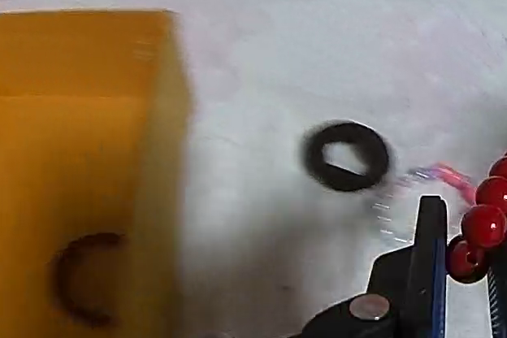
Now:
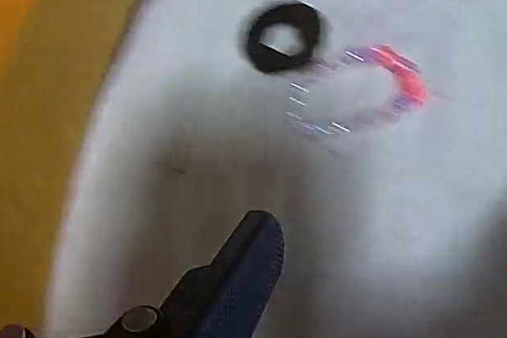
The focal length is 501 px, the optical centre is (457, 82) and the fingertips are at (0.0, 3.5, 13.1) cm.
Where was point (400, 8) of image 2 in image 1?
[443, 127]
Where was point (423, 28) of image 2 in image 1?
[467, 146]
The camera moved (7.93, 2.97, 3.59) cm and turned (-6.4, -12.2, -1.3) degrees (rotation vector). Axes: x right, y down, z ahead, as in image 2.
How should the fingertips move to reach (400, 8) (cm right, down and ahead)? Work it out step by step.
Same point in image 1: (443, 127)
Lens distortion: small
Corrected for the turn = (443, 127) rotated by (6.4, 12.2, 1.3) degrees = (550, 72)
Shift in x = 550 - 400 = 150 px
Pixels from centre = 550 - 457 = 93 px
Depth = (focal length * move right - pixels from centre * move ahead) / shift = (501 * 7.93 - 93 * 3.59) / 150 = (3972.93 - 333.87) / 150 = 3639.06 / 150 = 24.3 cm
Right of the camera = (x - centre x) * depth / focal length = (400 - 457) * 24.3 / 501 = -2.8 cm
Down from the camera = (y - centre y) * depth / focal length = (8 - 82) * 24.3 / 501 = -3.6 cm
Offset = (right, down, depth) - fingertips = (-2.8, -3.6, 24.3) - (0.0, 3.5, 13.1) = (-2.8, -7.1, 11.2) cm
Between the fingers? no
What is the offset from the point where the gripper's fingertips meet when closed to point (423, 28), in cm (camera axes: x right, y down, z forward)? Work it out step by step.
Same point in image 1: (467, 146)
Lens distortion: small
Corrected for the turn = (467, 146) rotated by (6.4, 12.2, 1.3) degrees = (575, 92)
Shift in x = 575 - 423 = 152 px
Pixels from centre = 575 - 457 = 118 px
Depth = (focal length * move right - pixels from centre * move ahead) / shift = (501 * 7.93 - 118 * 3.59) / 152 = (3972.93 - 423.62) / 152 = 3549.31 / 152 = 23.4 cm
Right of the camera = (x - centre x) * depth / focal length = (423 - 457) * 23.4 / 501 = -1.6 cm
Down from the camera = (y - centre y) * depth / focal length = (28 - 82) * 23.4 / 501 = -2.5 cm
Offset = (right, down, depth) - fingertips = (-1.6, -2.5, 23.4) - (0.0, 3.5, 13.1) = (-1.6, -6.0, 10.3) cm
Between the fingers? no
